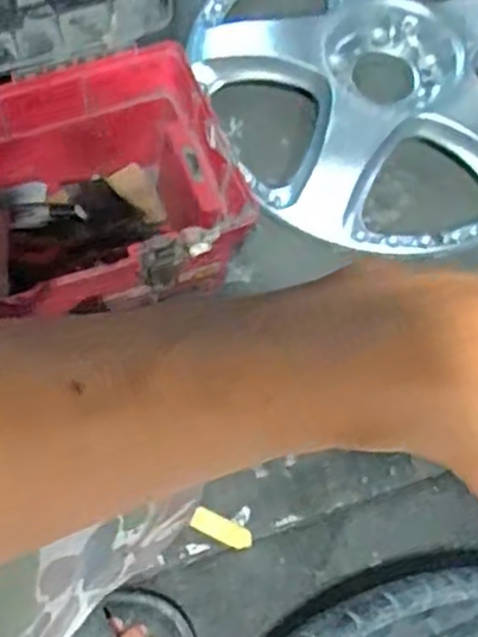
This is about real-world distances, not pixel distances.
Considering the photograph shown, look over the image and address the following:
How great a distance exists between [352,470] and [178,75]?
0.41m

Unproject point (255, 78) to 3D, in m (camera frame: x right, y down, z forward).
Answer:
(0.017, -0.268, 0.907)

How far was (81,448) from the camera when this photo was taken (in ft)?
0.66

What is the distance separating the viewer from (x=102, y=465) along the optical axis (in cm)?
20.4

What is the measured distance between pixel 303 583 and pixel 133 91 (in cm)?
47.6

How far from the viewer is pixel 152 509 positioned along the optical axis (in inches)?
12.07

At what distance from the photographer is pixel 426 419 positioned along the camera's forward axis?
7.14 inches

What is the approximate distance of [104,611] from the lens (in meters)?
0.68

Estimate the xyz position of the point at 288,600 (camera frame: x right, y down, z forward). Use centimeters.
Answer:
(4.3, 25.0, 71.7)

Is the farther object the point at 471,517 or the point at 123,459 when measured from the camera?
the point at 471,517

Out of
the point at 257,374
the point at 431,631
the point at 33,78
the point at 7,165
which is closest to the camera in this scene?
the point at 257,374

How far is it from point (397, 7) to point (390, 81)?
0.08 m

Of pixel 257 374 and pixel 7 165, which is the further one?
pixel 7 165

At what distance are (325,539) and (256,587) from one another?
7.7cm

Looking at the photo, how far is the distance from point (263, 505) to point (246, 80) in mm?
467

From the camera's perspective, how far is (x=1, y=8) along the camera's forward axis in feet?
2.20

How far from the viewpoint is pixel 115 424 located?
19.8cm

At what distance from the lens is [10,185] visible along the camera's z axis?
0.80 metres

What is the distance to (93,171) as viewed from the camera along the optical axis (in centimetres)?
83.8

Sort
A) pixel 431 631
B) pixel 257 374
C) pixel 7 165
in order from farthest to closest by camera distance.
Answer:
1. pixel 7 165
2. pixel 431 631
3. pixel 257 374

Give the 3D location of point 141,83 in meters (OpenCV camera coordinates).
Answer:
(-0.092, -0.220, 0.750)

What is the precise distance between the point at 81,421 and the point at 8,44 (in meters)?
0.60

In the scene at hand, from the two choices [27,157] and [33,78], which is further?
[27,157]
